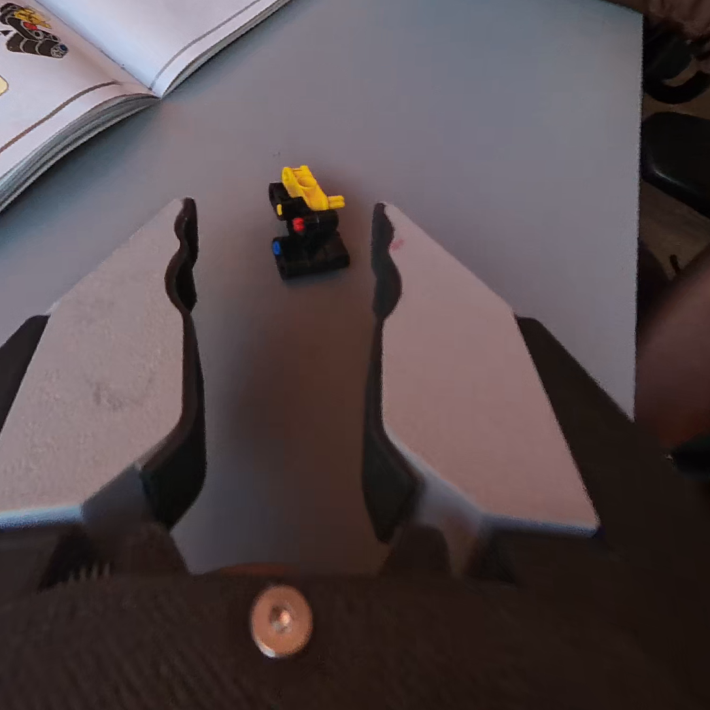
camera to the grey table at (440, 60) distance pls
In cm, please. 24.2 cm
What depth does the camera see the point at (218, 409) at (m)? 0.158 m
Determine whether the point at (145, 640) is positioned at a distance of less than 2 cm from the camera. no
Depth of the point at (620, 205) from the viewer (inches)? 10.4 in
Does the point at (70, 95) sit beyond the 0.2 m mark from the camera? no
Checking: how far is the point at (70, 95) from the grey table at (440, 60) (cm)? 17.9 cm
